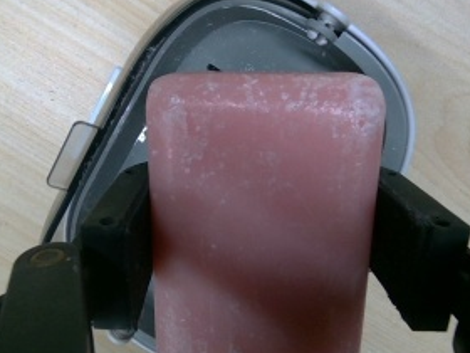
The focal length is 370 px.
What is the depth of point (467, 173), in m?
0.154
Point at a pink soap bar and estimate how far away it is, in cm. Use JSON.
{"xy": [264, 140], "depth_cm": 6.9}
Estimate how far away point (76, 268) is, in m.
0.064
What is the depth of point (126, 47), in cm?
15.2
